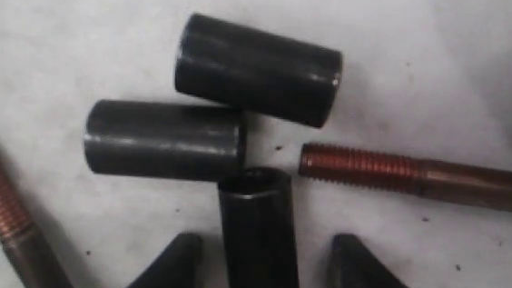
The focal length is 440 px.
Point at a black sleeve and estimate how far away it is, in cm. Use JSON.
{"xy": [258, 244], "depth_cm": 10.3}
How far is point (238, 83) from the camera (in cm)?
9.2
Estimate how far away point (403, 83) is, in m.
0.108
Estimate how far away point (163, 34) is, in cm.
10.6
